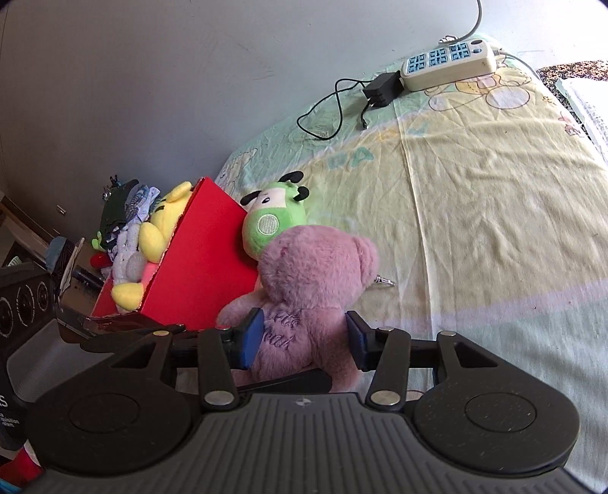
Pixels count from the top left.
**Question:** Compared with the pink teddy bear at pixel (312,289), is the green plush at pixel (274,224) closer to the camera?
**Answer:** no

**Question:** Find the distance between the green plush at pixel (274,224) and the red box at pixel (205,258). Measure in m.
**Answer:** Looks like 0.089 m.

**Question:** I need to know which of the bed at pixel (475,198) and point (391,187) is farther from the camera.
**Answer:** point (391,187)

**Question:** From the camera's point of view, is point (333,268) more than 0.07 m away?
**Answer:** yes

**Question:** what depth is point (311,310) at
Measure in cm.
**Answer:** Maybe 13.4 cm.

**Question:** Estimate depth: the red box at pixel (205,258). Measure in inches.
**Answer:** Somewhere near 12.3 in.

